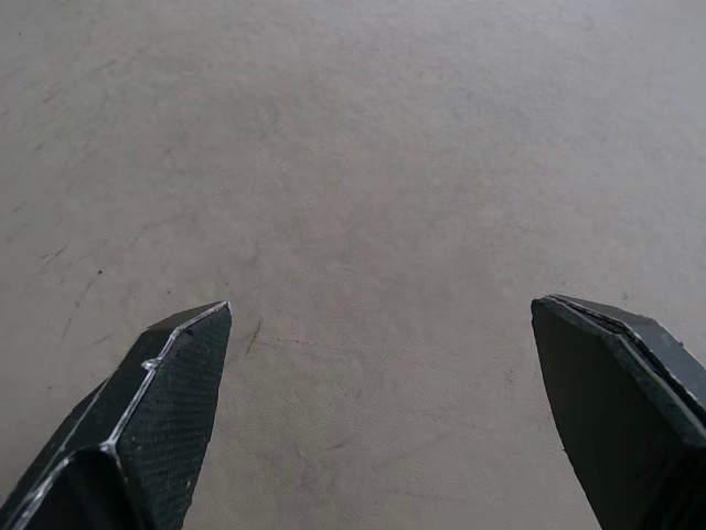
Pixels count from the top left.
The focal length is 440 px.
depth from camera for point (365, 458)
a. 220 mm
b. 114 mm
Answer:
b.
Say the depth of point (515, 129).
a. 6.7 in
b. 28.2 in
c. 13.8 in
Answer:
a.
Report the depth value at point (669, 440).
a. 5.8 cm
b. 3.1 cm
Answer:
a.
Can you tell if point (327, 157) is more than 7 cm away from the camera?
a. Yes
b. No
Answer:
a.
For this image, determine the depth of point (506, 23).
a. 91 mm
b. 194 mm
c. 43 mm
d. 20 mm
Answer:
b.
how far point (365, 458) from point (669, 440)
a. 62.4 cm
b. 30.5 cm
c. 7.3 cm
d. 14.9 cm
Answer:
c.
